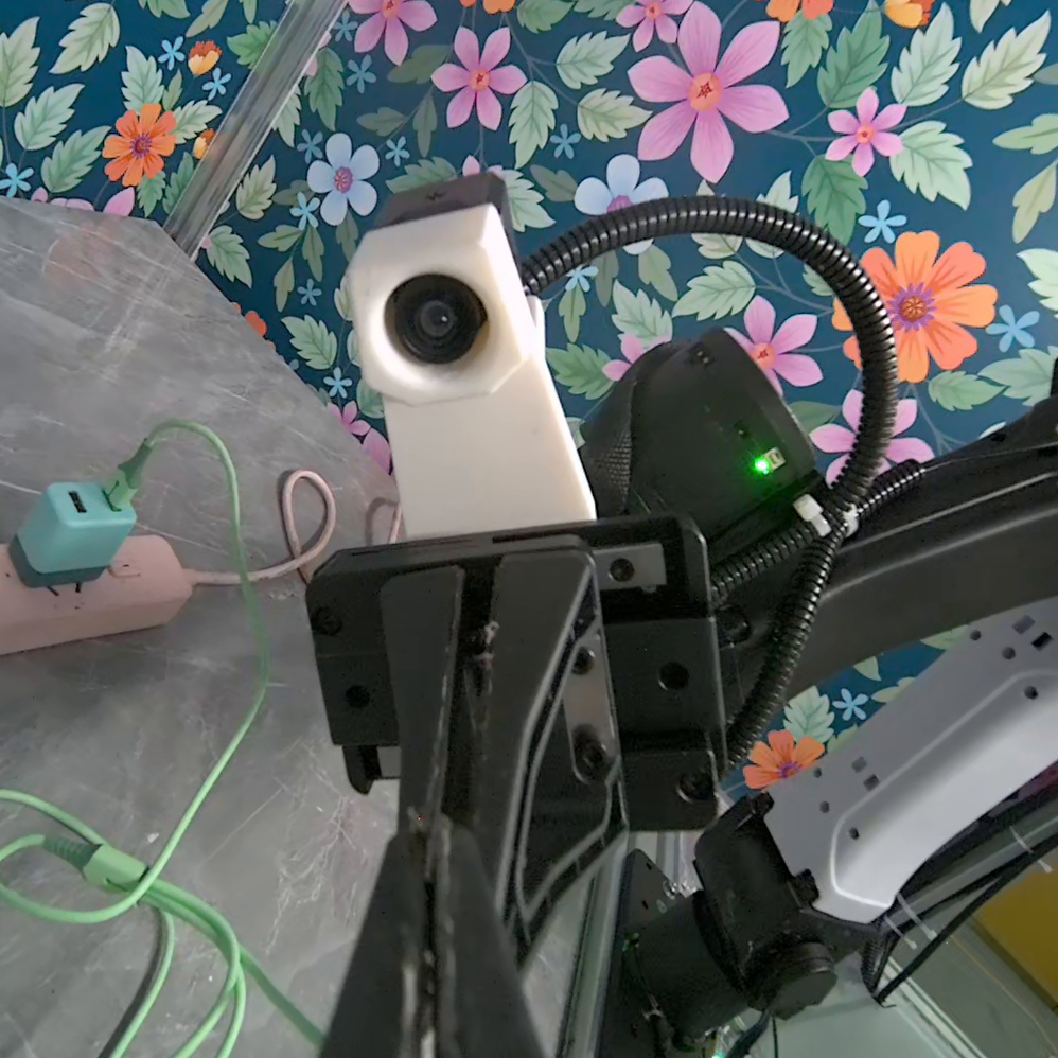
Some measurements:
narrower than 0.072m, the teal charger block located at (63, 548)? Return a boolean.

true

